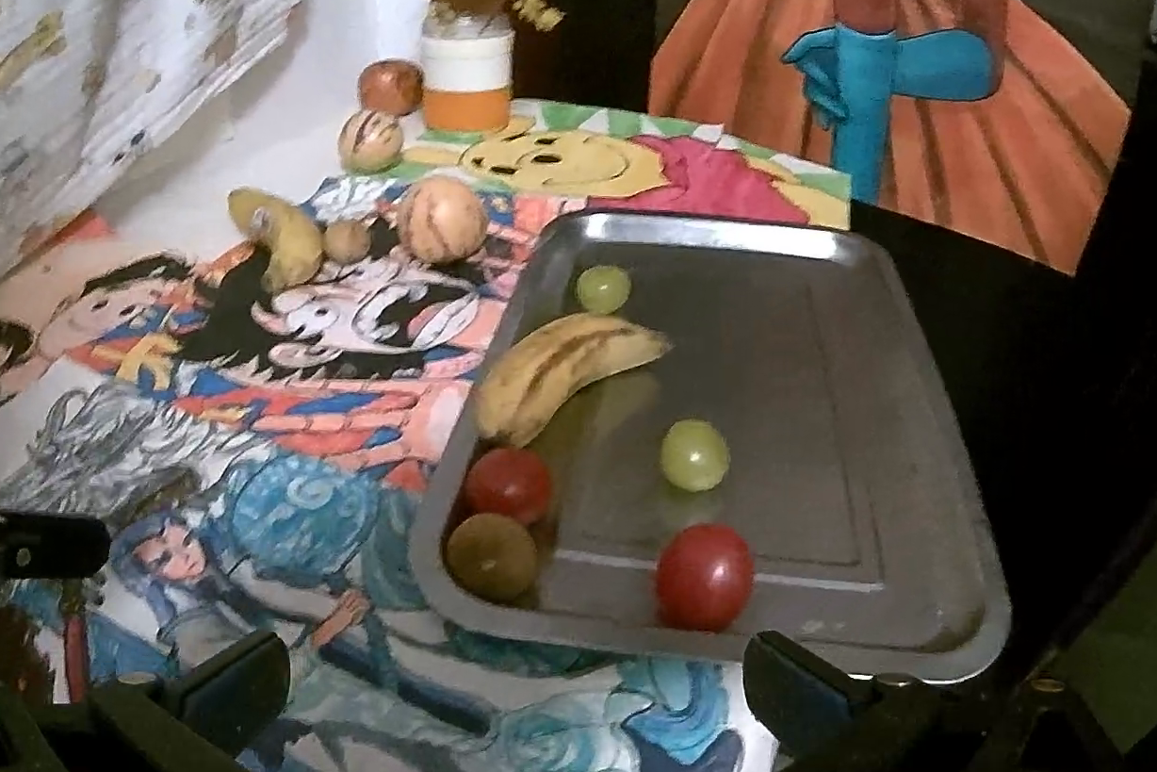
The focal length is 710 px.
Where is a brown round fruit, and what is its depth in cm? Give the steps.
Position in the image: (491, 555)
Endpoints: (446, 541), (539, 572)
Size in the image = sqrt((539 - 446)^2 + (572 - 541)^2) = 98 px
Actual size ≈ 3.1 cm
Distance = focal length * actual size / size in the image = 710 * 3.1 / 98 = 22.5 cm
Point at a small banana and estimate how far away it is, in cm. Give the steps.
Position in the image: (565, 374)
Endpoints: (535, 330), (577, 393)
Size in the image = sqrt((577 - 535)^2 + (393 - 330)^2) = 76 px
Actual size ≈ 3.0 cm
Distance = focal length * actual size / size in the image = 710 * 3.0 / 76 = 28.0 cm
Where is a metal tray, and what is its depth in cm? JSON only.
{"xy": [838, 385], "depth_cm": 30.0}
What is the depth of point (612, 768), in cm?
18.3
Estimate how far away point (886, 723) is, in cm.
7.4
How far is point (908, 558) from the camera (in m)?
0.227
